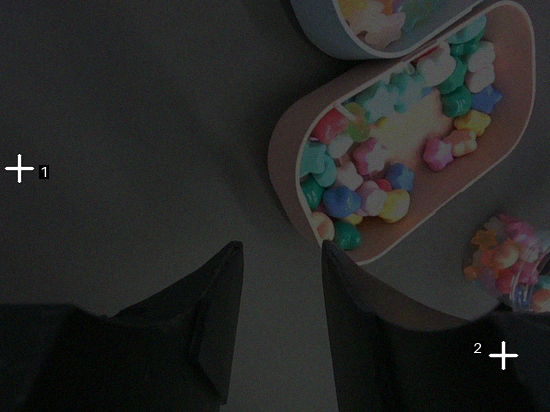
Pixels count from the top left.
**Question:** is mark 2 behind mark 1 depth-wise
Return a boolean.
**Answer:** False

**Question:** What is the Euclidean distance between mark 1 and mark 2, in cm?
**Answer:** 18.2 cm.

